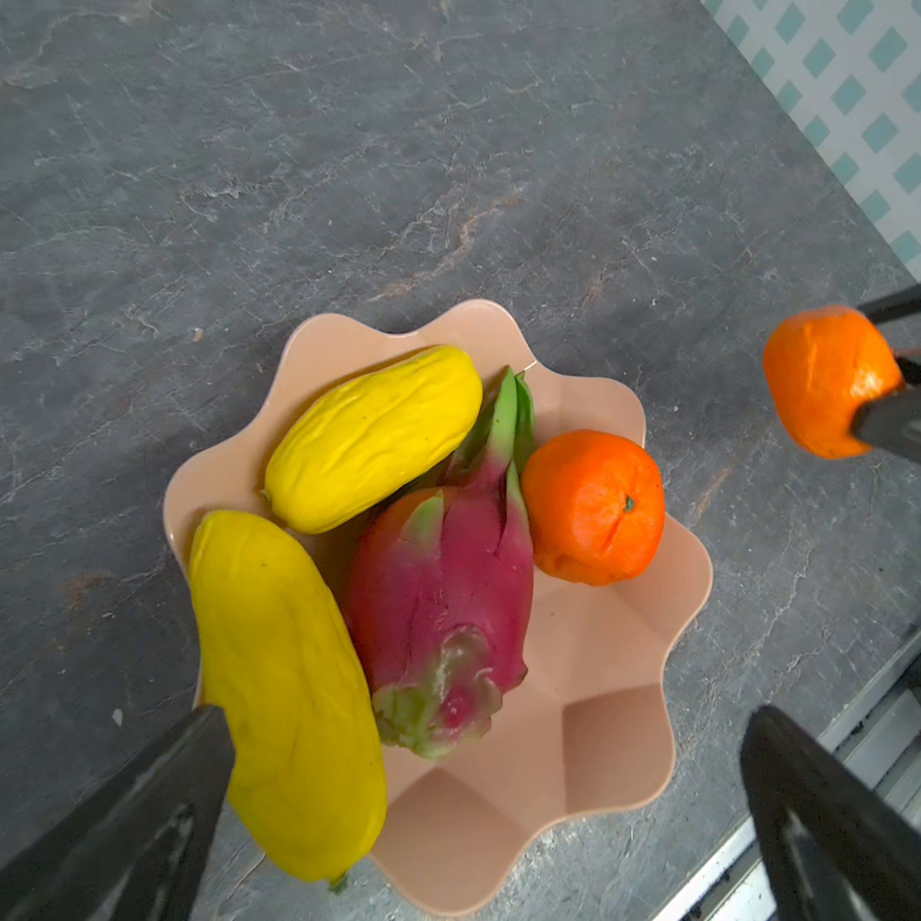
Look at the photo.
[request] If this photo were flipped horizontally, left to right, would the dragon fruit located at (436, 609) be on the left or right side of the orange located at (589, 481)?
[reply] right
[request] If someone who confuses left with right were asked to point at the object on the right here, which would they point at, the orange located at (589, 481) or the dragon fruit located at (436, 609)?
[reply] the dragon fruit
